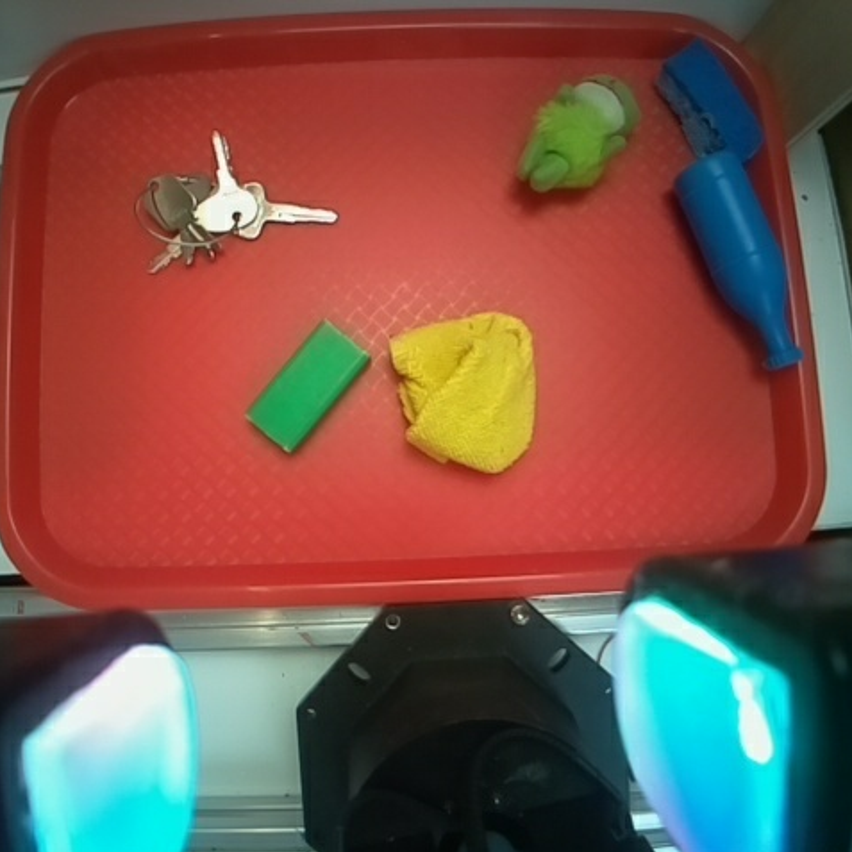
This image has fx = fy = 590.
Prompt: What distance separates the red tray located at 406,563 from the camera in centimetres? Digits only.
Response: 29.1

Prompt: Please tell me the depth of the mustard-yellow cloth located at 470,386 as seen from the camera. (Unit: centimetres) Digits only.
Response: 27.2

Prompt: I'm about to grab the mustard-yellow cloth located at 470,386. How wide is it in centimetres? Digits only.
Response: 6.6

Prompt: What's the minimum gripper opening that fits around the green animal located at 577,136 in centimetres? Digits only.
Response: 4.3

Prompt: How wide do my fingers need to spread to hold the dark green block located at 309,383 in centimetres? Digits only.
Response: 3.1

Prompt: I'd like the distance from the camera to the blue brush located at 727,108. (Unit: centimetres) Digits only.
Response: 29.3

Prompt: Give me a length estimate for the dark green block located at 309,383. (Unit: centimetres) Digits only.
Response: 6.2

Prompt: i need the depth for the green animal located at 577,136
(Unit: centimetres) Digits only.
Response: 27.9

